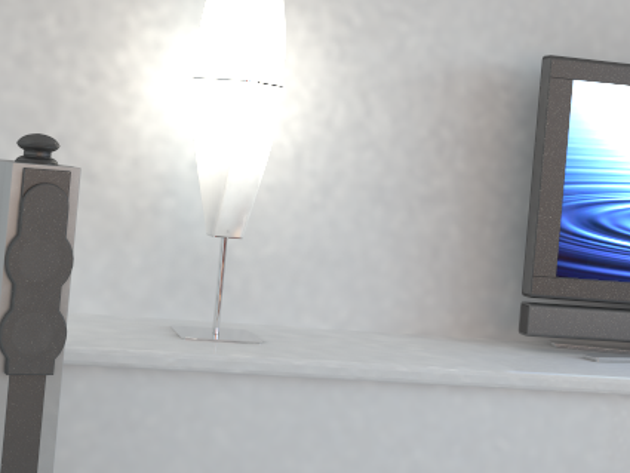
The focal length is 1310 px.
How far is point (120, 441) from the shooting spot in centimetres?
346

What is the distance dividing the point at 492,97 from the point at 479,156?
198 millimetres

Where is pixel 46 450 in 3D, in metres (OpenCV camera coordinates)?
(-0.63, 0.50, 3.11)

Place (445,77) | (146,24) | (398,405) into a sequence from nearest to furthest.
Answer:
(398,405) → (146,24) → (445,77)

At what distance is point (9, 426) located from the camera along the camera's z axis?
3059mm

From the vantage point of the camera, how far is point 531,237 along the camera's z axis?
163 inches

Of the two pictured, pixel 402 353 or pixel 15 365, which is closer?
pixel 15 365

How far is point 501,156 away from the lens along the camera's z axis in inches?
170

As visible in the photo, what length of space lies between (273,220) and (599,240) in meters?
1.02

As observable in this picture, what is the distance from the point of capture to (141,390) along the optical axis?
3467mm

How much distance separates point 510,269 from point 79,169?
69.3 inches

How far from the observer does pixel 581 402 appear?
3.78 m

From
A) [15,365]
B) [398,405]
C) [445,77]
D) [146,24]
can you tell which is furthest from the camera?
[445,77]

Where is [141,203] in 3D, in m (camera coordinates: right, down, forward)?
(-0.53, -0.10, 4.03)

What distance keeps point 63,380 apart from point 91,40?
110cm

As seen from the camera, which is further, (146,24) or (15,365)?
(146,24)

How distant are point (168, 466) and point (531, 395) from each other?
3.39ft

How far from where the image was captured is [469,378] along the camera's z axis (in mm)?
3640

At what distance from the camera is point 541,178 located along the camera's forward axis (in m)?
4.08

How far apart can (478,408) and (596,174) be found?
2.96 ft

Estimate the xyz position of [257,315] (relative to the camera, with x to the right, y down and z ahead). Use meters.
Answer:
(-0.18, 0.24, 4.14)

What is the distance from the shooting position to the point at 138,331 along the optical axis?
375cm
